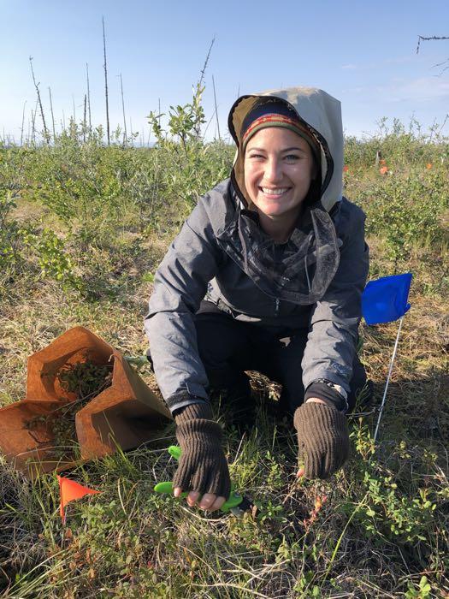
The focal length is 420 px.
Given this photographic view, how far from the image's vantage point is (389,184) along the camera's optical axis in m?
4.48

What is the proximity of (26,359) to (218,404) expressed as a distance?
115cm

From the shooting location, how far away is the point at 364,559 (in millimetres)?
1380

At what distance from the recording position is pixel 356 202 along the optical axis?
4691 mm

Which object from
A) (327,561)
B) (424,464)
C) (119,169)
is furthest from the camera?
(119,169)

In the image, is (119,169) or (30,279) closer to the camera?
(30,279)

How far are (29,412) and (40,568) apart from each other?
0.59 metres

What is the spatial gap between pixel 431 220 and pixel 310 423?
3.23m

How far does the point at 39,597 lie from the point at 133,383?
2.36ft

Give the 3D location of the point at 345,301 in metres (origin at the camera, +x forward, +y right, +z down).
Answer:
(1.70, 0.49, 0.01)

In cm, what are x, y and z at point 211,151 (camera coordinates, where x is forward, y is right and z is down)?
(423, -13, -150)

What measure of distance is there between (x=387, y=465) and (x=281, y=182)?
3.92 ft

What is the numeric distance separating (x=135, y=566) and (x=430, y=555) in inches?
38.0

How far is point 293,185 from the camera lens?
154 centimetres

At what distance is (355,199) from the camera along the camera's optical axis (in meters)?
4.74

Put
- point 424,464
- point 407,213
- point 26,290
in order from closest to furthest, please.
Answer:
point 424,464, point 26,290, point 407,213

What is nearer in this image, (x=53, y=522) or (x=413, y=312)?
(x=53, y=522)

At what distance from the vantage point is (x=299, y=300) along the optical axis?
175 centimetres

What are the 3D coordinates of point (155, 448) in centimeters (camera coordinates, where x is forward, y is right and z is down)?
(182, -30, 65)

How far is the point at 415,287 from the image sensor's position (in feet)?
10.5

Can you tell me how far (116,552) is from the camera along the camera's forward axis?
52.5 inches

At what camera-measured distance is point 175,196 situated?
5.18 meters

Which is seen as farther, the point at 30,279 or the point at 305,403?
the point at 30,279
